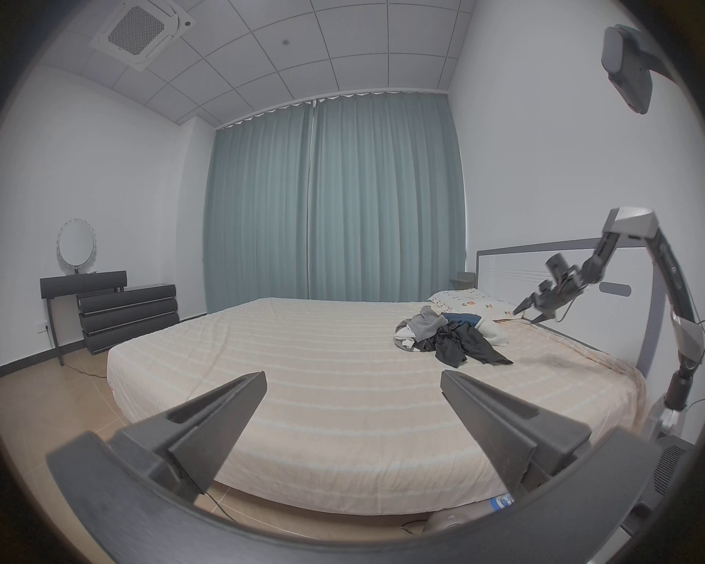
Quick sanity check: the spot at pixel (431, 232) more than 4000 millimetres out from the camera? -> no
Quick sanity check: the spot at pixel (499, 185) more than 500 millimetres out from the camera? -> yes
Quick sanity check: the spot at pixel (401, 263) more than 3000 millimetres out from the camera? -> no
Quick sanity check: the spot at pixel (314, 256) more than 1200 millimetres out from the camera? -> yes
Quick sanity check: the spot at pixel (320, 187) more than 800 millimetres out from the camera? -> yes
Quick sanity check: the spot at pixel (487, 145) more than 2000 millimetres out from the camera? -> no
